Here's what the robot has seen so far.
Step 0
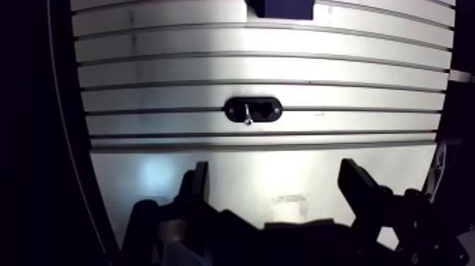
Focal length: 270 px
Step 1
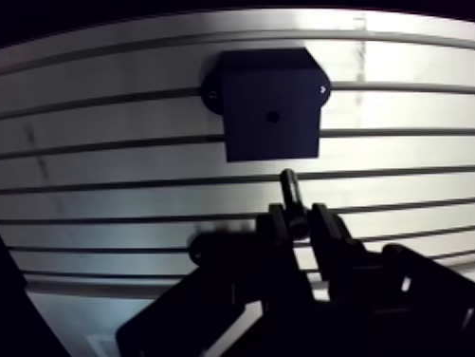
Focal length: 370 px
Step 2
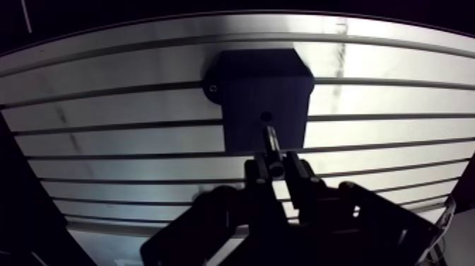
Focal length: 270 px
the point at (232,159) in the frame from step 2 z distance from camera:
35.3 centimetres
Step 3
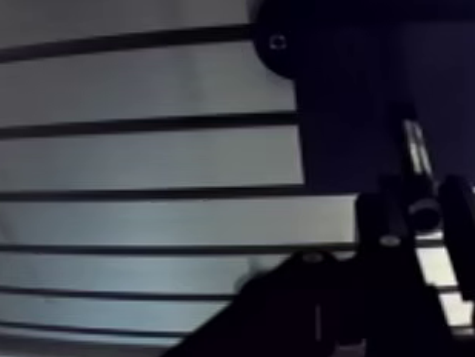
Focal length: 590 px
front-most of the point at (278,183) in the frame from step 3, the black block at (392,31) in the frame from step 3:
the black block at (392,31) in the frame from step 3
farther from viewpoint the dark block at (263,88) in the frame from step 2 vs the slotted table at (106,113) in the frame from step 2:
the slotted table
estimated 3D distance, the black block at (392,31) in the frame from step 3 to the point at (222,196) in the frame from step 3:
18.1 centimetres
